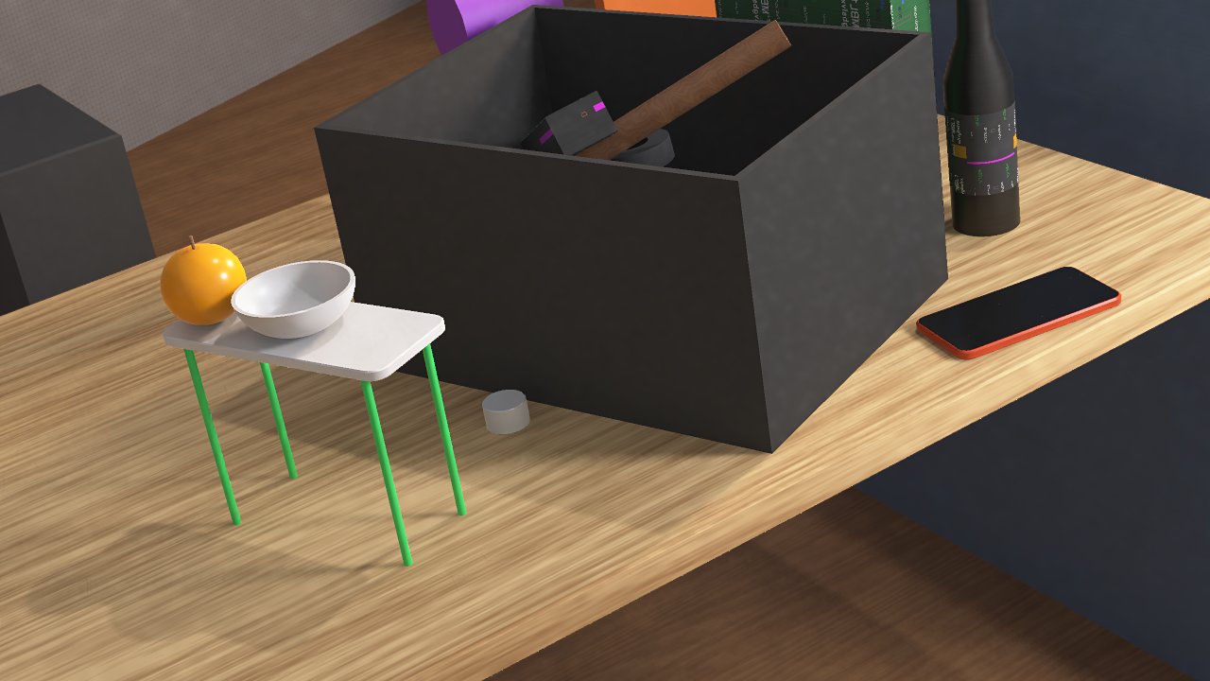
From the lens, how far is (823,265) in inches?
55.37

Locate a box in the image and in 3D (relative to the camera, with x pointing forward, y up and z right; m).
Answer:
(572, 128), at (1.500, 0.170, -0.026)

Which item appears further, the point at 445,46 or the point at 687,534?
the point at 445,46

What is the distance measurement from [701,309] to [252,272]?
62.1 cm

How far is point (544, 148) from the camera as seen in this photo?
1574mm

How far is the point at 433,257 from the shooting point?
1.499 meters

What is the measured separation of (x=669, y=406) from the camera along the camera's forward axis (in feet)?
4.672

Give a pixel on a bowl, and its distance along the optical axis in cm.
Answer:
(293,297), 134.2 cm

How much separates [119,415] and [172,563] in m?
0.261

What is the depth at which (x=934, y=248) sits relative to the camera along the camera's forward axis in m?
1.561

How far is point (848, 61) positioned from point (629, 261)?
299 mm

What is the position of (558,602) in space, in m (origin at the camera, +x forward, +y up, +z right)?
(1.260, -0.176, -0.031)

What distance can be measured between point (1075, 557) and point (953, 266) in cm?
68.7

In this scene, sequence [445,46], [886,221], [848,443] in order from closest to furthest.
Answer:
[848,443]
[886,221]
[445,46]

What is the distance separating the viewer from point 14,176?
262.6 centimetres

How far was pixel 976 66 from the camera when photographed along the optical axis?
5.213 ft

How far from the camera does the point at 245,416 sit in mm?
1561

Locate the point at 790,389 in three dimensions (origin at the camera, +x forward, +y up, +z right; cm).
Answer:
(139.4, -3.6, 13.8)

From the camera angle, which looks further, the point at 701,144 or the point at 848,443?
the point at 701,144
